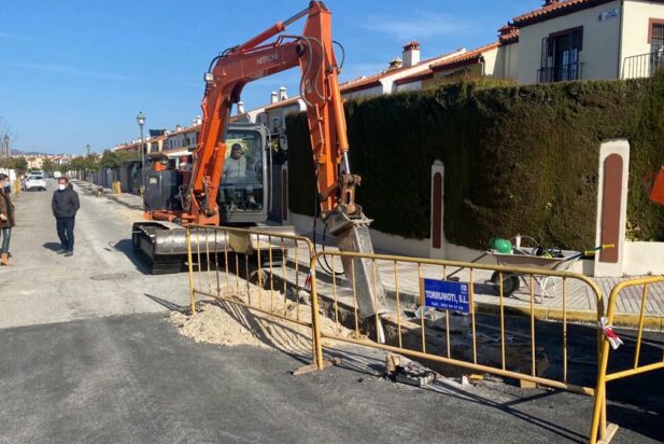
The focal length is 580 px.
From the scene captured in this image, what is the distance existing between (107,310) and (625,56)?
15.8 m

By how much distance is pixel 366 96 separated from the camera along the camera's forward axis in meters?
14.1

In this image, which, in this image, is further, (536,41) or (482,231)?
(536,41)

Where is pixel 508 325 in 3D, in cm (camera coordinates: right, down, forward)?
(224, 132, 744)

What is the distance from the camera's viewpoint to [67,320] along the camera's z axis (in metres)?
7.42

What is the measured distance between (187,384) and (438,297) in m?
2.34

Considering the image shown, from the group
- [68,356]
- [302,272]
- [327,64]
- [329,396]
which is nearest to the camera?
[329,396]

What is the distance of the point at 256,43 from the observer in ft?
31.6

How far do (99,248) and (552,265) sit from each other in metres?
10.7

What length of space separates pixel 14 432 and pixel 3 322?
146 inches

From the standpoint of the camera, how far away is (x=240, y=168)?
1221cm

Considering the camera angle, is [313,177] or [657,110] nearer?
[657,110]

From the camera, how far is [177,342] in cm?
646

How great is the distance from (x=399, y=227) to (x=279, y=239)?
126 inches

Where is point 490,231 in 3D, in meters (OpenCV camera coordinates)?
(2.90, 0.17, 10.73)

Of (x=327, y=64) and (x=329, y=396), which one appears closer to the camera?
(x=329, y=396)

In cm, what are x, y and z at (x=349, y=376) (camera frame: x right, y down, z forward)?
(16, 142, 535)

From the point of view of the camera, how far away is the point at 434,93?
11.8 meters

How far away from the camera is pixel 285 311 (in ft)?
22.6

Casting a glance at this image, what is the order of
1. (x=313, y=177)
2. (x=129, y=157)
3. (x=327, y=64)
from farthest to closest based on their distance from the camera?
(x=129, y=157) → (x=313, y=177) → (x=327, y=64)

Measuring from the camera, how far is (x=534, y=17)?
62.4 feet

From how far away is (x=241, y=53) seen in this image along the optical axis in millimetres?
9984

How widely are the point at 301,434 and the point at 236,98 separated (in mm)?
7753
